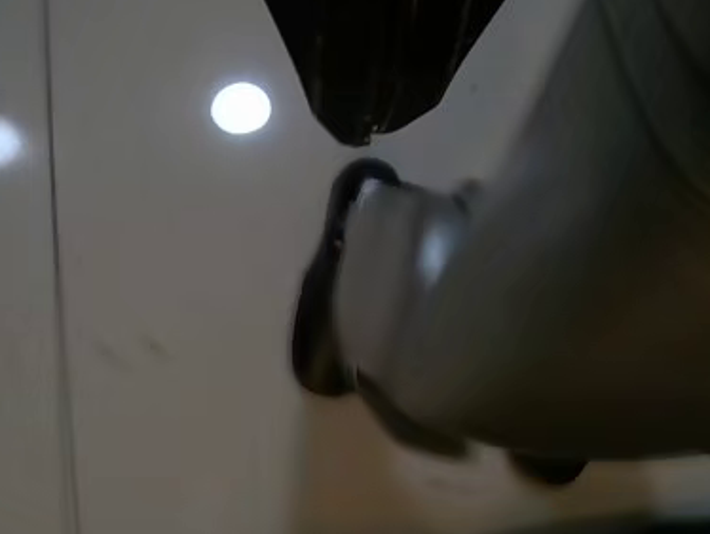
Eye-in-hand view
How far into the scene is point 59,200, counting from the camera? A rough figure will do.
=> 573 millimeters
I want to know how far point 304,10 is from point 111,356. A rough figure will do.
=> 536 millimeters
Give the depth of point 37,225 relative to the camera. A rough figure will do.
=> 571 millimeters
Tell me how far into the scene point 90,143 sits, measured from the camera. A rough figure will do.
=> 575 millimeters
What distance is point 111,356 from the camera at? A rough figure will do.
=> 575 millimeters
